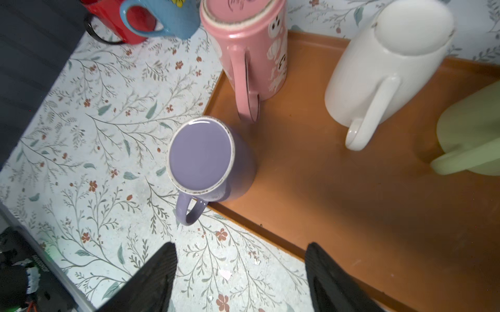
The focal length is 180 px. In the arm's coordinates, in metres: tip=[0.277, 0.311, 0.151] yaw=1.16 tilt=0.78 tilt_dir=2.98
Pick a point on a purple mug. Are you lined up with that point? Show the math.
Purple mug: pixel (201, 156)
Going straight down, the gripper lands at: (267, 228)
Gap right in the image ≈ -0.053 m
Gap up in the image ≈ 0.067 m
Image right, in the arm's axes = (cos(yaw), sin(yaw)) = (cos(1.16), sin(1.16)) = (0.399, 0.917)
Image up, in the arm's axes = (-sin(yaw), cos(yaw)) = (-0.917, 0.399)
Move = gap right × image right + gap up × image up = -0.053 × (0.399, 0.917) + 0.067 × (-0.917, 0.399) = (-0.083, -0.022) m
New position = tip + move = (0.277, 0.311) + (-0.083, -0.022) = (0.194, 0.289) m
Length of the move = √((-0.083)² + (-0.022)²) = 0.086 m
Lined up (within 0.02 m)? 0.086 ≥ 0.02, so no
